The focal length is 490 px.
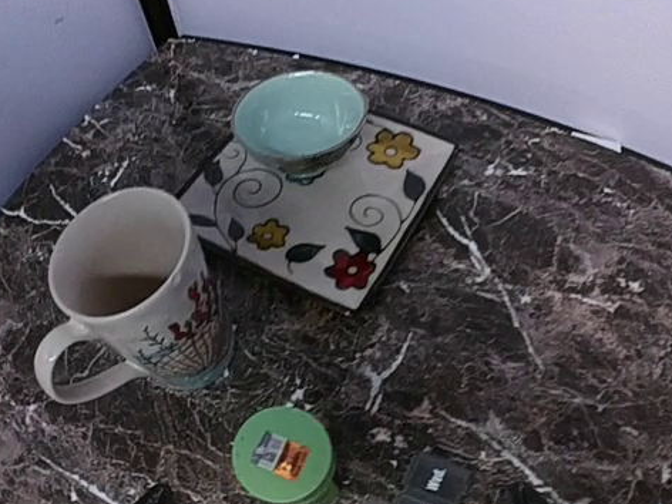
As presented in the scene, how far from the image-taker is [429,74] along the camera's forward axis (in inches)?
21.70

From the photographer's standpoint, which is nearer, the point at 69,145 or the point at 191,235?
the point at 191,235

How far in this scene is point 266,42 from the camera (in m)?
0.63

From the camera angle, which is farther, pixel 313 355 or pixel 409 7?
pixel 409 7

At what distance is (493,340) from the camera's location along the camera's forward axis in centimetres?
35.9

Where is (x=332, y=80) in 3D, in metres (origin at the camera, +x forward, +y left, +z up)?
(0.436, 0.003, 0.159)

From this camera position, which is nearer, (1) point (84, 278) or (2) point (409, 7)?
(1) point (84, 278)

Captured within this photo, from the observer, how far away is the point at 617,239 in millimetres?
402

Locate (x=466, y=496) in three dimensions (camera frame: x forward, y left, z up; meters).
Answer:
(0.295, -0.089, -0.165)

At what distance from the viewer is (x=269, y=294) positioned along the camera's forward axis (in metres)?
0.40

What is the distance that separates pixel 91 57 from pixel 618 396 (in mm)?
727

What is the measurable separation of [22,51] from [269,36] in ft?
1.07

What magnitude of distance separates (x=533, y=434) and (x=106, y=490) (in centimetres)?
31.8

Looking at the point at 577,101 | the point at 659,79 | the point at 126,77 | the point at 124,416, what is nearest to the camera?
the point at 124,416

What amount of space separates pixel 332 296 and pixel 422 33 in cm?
33.0

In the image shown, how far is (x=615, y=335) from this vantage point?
1.150 ft

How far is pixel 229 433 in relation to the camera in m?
0.33

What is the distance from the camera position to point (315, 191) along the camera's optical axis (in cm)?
44.2

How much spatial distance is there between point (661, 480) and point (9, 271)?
0.62 metres

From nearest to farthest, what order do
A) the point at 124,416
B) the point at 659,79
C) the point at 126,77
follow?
the point at 124,416 → the point at 659,79 → the point at 126,77

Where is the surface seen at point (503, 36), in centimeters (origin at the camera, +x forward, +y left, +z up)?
(46.7, -17.8, 23.1)

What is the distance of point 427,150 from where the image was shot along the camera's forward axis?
0.46m

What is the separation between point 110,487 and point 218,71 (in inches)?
19.23
